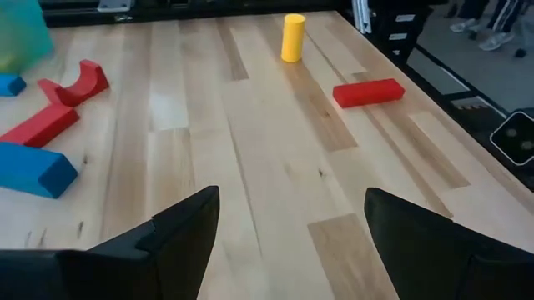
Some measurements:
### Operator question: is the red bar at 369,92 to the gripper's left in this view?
No

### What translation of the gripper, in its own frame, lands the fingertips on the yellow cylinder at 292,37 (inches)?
Right 0.8 inches / up 3.1 inches / forward 12.5 inches

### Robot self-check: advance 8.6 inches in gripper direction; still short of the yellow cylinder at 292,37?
Yes

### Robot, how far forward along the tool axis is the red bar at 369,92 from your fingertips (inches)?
Roughly 10.1 inches

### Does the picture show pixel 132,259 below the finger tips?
Yes

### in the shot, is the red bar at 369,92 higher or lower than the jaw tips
Higher

